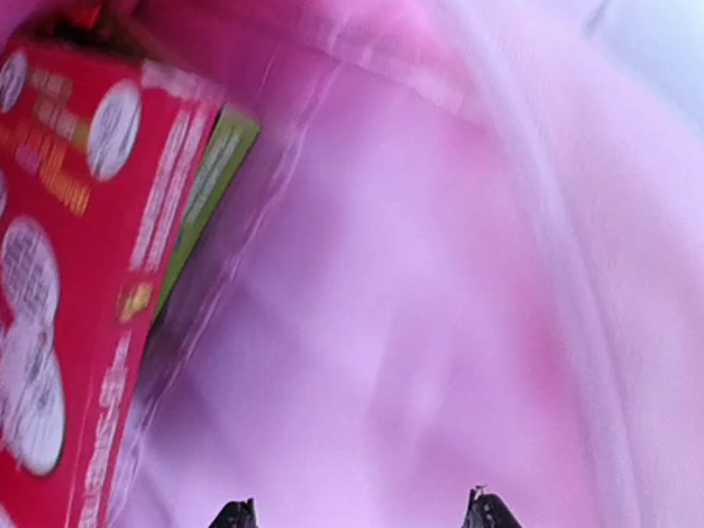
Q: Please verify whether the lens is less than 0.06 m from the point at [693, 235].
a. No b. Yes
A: a.
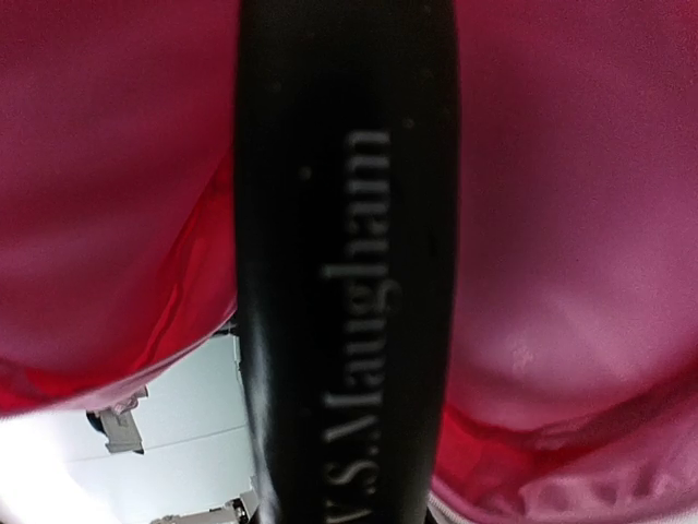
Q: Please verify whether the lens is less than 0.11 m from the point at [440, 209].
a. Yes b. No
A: a.
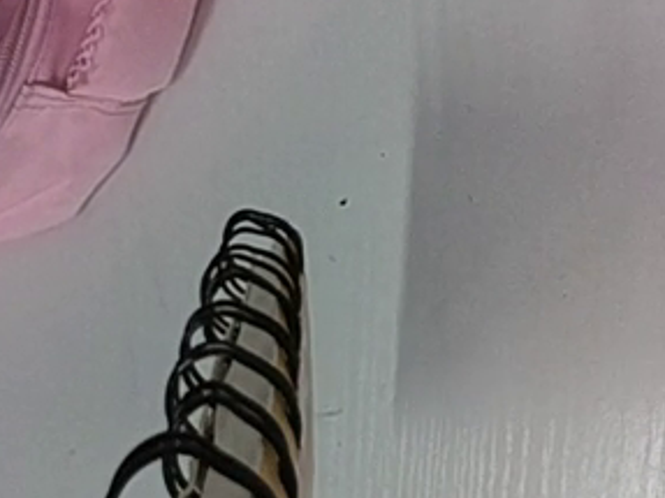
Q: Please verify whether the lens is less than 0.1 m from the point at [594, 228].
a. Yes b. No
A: b.
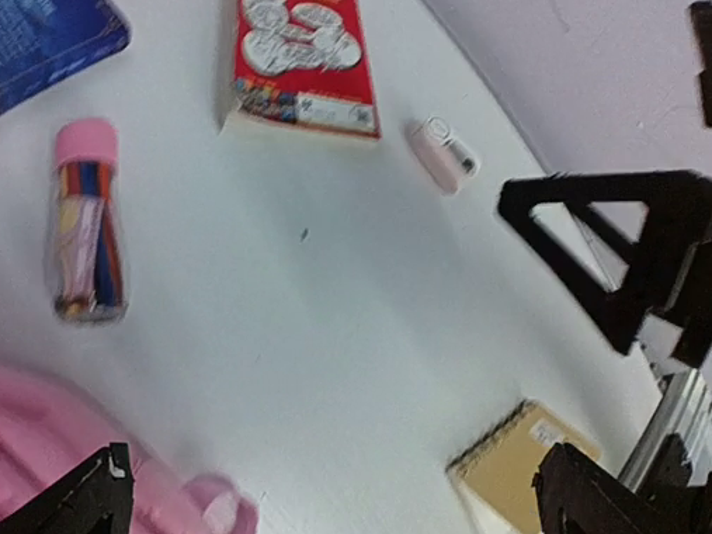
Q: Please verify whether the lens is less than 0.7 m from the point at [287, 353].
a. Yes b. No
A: a.
